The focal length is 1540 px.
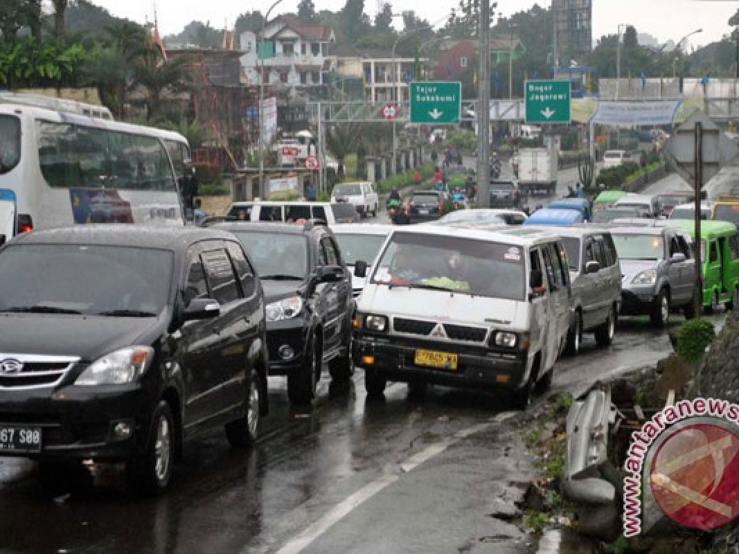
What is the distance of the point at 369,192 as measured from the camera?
71.6 meters

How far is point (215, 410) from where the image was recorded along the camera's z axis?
37.1 ft

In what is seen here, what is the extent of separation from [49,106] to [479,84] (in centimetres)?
1731

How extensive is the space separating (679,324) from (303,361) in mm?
12731

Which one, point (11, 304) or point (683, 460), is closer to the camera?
point (683, 460)

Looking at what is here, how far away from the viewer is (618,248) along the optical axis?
26987 mm

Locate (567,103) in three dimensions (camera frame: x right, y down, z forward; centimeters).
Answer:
(857, -751, 6657)

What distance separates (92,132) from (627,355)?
9.60 metres

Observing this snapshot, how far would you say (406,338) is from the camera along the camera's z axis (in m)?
15.1

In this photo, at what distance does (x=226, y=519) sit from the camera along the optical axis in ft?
31.0

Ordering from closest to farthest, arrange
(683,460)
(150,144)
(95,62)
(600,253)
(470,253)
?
(683,460) → (470,253) → (600,253) → (150,144) → (95,62)

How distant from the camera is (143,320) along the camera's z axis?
10171 mm

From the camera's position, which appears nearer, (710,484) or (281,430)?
(710,484)

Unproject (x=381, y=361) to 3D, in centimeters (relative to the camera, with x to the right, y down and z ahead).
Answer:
(12, 83, 1513)

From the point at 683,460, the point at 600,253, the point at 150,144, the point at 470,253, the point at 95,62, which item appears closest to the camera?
the point at 683,460

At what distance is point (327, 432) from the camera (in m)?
13.3

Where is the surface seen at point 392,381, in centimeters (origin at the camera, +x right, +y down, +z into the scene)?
(23, 105, 1543)

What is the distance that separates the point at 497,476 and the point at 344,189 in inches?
2334

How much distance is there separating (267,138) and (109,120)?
44.5m

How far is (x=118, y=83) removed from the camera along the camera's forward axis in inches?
2250

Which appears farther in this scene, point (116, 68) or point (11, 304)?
point (116, 68)

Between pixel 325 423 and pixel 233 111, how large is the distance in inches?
2524

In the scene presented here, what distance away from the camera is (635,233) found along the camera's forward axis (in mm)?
27003
